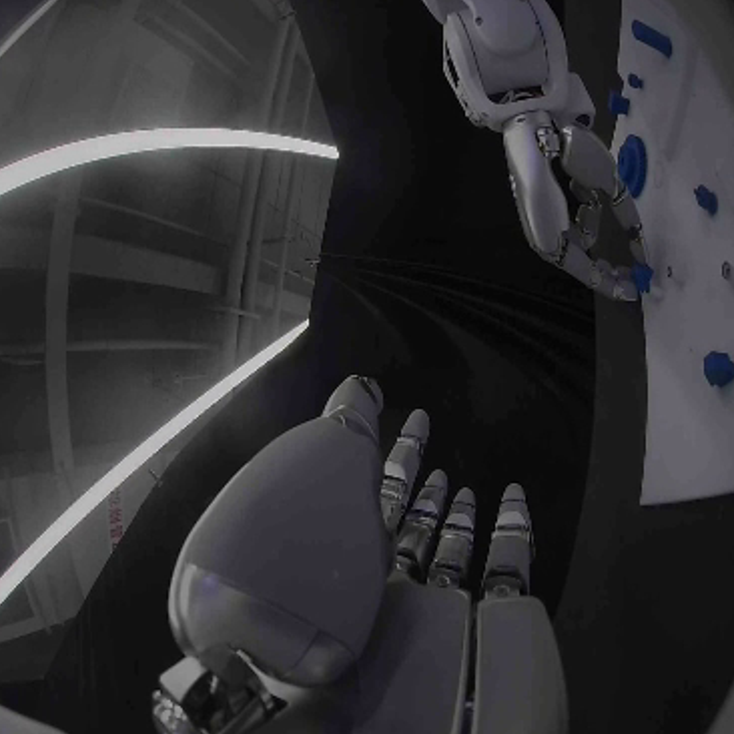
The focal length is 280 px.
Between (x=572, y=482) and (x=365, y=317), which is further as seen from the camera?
(x=365, y=317)

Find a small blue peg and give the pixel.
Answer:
(640,277)

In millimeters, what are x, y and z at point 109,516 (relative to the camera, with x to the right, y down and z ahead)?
(-2062, 937, 1440)

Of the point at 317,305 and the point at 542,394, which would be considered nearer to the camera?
the point at 542,394

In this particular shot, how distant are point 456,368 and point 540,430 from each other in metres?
0.35

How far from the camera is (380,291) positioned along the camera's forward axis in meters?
1.31

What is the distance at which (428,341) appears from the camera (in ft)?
3.59

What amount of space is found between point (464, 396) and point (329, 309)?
78.4cm

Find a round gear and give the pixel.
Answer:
(632, 165)

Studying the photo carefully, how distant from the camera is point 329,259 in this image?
4.938 ft

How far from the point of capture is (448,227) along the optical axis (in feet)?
3.97

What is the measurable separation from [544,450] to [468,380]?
0.33 meters

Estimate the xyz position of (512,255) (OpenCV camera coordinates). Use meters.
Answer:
(0.615, -0.379, 1.059)

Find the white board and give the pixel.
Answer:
(724,181)

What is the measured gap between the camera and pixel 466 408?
3.061ft

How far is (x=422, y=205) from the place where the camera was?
1266 millimetres

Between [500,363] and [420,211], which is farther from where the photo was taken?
[420,211]

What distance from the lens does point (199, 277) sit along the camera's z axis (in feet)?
7.10

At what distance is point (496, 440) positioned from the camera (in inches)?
33.26

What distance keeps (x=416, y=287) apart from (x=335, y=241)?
21.93 inches
